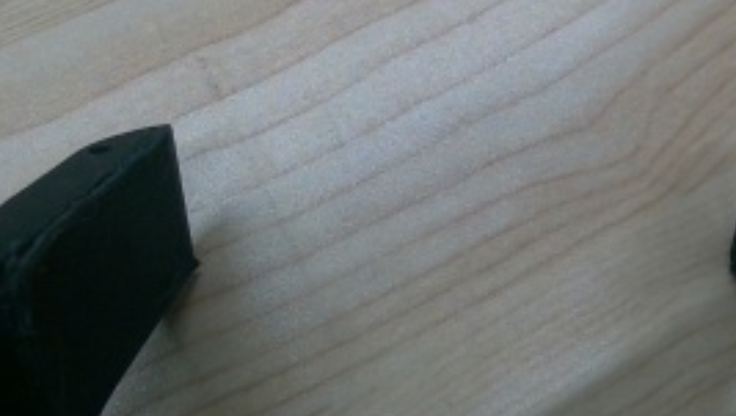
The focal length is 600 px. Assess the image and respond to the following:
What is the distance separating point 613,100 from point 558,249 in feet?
0.101

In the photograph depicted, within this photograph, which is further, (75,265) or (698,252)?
(698,252)

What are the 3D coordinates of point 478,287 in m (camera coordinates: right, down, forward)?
(0.018, 0.013, 0.095)

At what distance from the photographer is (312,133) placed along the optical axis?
0.347 ft

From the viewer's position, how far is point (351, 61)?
0.110 metres

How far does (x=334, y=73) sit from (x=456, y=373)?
57 mm

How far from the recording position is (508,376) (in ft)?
0.297

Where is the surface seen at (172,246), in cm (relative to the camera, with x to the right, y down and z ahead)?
(-2.6, 0.5, 8.4)

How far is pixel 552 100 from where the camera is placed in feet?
0.346

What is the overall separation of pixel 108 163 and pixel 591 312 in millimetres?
73

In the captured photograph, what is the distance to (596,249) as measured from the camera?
9.6 centimetres

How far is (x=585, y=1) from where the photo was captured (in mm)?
112

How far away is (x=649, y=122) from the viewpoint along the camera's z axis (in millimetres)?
103

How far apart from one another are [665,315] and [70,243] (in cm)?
8.4

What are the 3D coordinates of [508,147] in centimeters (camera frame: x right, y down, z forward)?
(2.5, -1.1, 10.3)

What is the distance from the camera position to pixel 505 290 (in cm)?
9.5

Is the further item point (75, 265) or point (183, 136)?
point (183, 136)

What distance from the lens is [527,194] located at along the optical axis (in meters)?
0.100

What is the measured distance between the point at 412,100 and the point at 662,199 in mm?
47

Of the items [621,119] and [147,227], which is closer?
[147,227]

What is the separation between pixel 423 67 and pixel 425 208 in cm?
2.8
